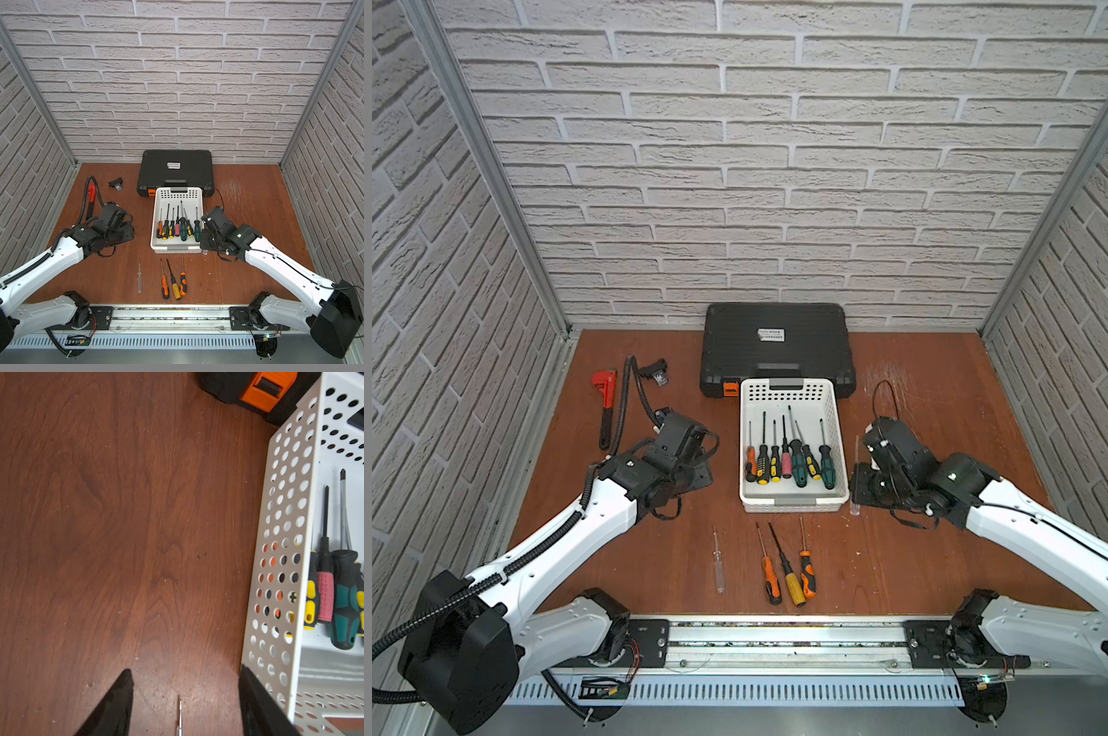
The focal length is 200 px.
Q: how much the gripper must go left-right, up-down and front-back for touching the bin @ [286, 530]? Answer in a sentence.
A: The move that takes the tool tip to the bin @ [286, 530], in its own frame, is 3.7 in right, 1.0 in up and 4.6 in forward.
